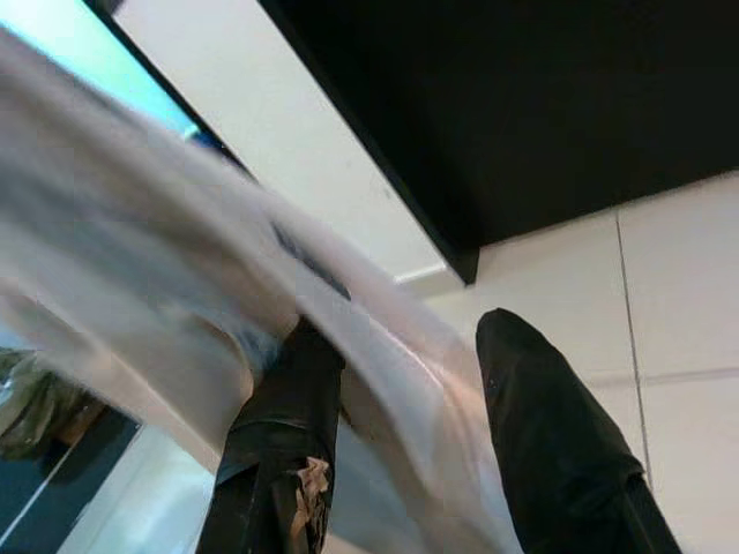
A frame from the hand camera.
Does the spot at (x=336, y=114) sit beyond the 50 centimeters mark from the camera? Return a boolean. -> true
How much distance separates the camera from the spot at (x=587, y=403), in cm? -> 8.1 centimeters
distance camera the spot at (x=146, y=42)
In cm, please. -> 101.1 centimeters
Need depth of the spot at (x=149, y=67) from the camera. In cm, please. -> 106.1 centimeters
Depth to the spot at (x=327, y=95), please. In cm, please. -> 94.2 centimeters
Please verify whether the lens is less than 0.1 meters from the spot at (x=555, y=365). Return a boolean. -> true
